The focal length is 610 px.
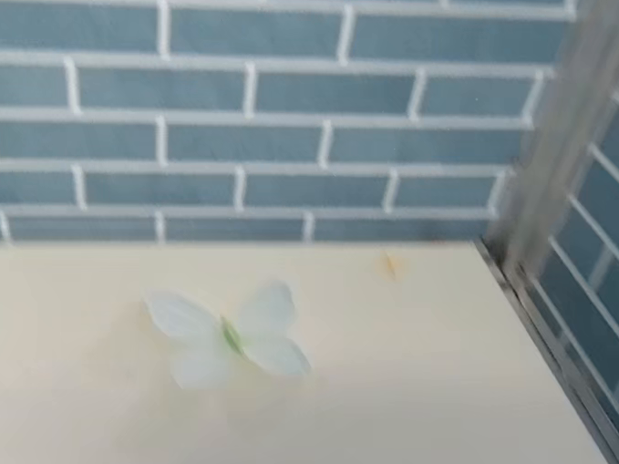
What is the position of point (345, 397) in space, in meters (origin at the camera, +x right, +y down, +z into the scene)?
(0.019, 0.095, 0.396)

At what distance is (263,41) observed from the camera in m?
0.426

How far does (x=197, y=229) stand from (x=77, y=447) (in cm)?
20.6

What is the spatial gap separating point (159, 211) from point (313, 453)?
8.61 inches

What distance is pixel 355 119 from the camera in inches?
19.07

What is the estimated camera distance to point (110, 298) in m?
0.418

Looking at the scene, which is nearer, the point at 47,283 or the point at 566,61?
the point at 47,283

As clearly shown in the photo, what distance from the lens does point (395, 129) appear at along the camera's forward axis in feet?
1.635

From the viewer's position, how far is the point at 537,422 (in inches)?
16.33

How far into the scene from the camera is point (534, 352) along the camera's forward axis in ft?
1.510

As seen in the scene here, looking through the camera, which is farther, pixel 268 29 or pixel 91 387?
pixel 268 29

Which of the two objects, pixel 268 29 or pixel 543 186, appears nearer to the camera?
pixel 268 29

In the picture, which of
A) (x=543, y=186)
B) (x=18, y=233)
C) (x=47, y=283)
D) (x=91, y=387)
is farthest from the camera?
(x=543, y=186)

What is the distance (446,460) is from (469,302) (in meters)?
0.134

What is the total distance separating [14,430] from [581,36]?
0.457 meters

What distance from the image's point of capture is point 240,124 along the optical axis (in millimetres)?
462

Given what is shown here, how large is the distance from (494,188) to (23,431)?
410 millimetres

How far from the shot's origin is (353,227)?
1.758 feet

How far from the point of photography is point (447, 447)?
387 millimetres

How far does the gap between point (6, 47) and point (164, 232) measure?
18.1cm

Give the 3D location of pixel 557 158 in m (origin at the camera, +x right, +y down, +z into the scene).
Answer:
(0.188, -0.056, 0.521)

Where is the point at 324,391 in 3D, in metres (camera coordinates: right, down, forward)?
(0.006, 0.092, 0.398)

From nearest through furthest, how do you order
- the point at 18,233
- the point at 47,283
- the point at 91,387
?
1. the point at 91,387
2. the point at 47,283
3. the point at 18,233
